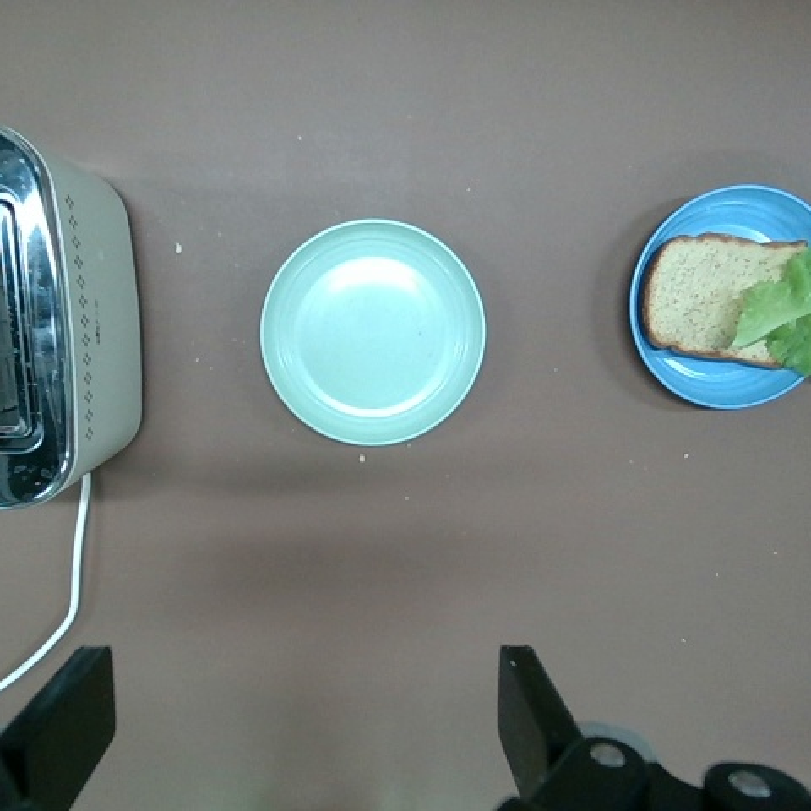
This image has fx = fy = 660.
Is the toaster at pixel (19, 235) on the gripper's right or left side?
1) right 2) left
2
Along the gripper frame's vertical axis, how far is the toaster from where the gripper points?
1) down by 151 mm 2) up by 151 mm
2
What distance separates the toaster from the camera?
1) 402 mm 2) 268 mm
1
